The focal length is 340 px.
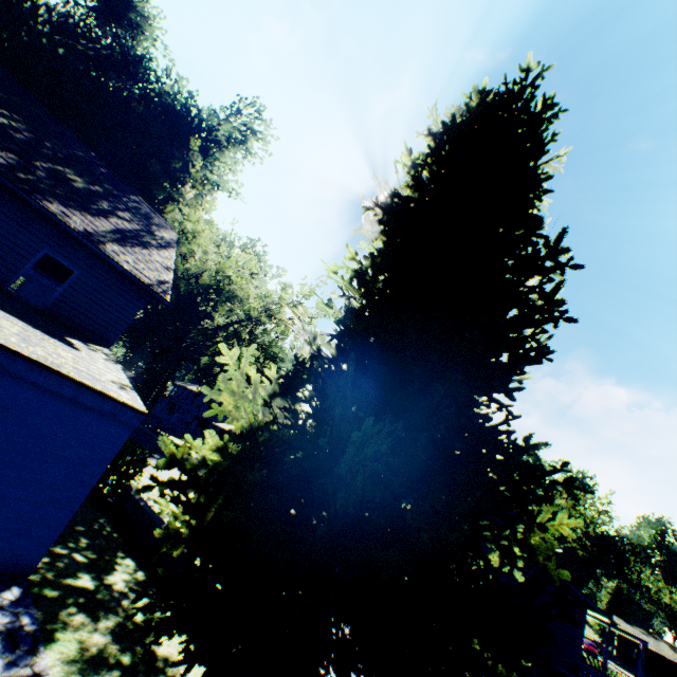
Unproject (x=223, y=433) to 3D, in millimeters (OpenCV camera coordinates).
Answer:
(-17621, 14535, 51969)

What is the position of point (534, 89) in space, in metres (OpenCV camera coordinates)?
(4.85, -6.16, 8.37)

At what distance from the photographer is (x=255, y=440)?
4371 millimetres

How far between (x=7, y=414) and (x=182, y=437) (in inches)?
2421

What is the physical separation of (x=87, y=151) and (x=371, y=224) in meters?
13.4

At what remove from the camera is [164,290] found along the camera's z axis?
12.6m

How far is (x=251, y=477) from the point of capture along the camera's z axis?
14.5ft

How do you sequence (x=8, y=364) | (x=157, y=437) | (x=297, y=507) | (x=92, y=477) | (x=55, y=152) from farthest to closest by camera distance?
(x=157, y=437) > (x=55, y=152) > (x=92, y=477) > (x=8, y=364) > (x=297, y=507)

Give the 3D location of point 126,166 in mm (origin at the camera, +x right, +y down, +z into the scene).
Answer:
(-13256, -10743, 21156)

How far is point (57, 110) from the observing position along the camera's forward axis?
50.9 ft

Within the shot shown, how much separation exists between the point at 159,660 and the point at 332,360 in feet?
20.3

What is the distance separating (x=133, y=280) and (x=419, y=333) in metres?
10.2

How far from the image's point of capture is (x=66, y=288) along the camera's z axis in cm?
1039

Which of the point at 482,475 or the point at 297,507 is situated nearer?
the point at 482,475

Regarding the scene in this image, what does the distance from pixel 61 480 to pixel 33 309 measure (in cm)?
552

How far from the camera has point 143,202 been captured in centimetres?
1619

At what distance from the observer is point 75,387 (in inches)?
262

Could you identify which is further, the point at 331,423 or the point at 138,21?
the point at 138,21

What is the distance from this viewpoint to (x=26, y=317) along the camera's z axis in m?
8.25

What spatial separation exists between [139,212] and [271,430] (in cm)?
1491

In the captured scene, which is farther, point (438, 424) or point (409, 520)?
point (438, 424)

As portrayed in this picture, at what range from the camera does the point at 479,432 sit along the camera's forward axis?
15.2ft

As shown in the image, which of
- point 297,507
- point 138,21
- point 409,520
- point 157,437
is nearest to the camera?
point 409,520
